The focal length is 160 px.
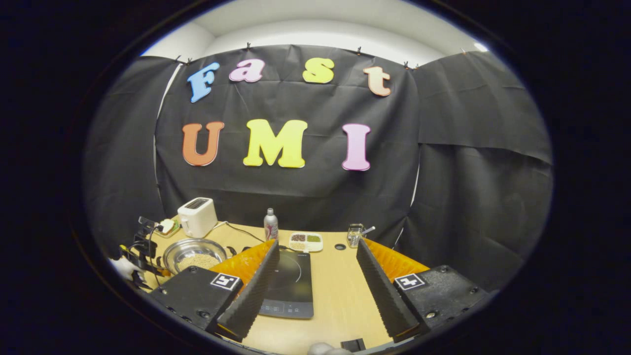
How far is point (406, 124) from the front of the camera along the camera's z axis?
0.842 m

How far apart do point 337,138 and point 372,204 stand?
1.625ft

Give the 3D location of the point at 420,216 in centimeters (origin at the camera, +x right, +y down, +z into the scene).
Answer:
(62.9, 24.3, 80.3)

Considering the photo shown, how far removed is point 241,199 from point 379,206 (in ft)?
2.797

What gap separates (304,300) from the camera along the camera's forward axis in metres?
0.330

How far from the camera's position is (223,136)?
2.698ft

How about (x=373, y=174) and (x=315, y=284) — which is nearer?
(x=315, y=284)

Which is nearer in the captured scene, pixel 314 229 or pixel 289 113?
pixel 289 113

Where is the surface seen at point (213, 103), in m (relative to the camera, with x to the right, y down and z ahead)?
(-0.685, -0.586, 0.771)

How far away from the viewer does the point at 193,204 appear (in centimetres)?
64.0

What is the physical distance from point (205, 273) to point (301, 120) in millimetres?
924

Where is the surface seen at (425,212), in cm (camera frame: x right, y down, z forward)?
(63.9, 20.6, 76.9)

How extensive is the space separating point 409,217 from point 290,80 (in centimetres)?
126.5

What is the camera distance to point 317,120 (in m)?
0.862

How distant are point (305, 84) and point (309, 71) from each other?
138 mm

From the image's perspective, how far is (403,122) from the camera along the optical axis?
2.758 feet

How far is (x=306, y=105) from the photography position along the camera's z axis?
2.782ft

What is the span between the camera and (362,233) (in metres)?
0.661

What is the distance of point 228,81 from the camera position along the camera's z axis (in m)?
0.751

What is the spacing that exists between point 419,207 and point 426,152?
385 millimetres
